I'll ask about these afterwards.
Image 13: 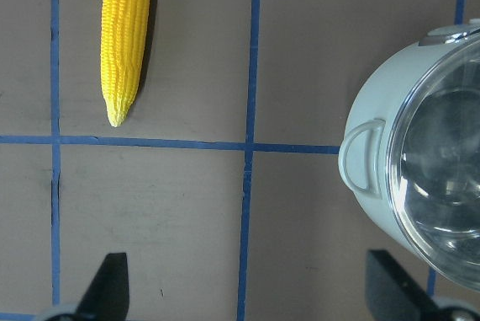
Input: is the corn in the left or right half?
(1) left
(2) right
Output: (1) left
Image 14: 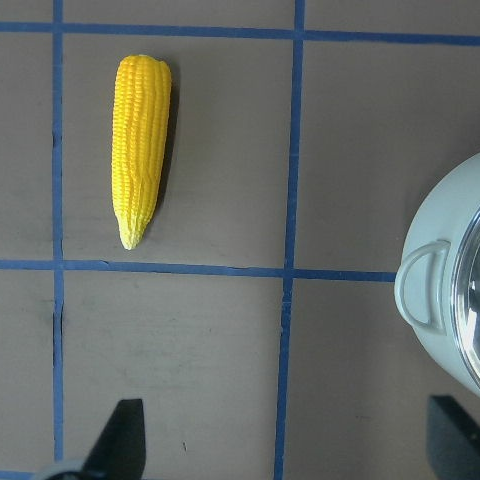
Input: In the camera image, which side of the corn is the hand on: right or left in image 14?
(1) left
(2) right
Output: (2) right
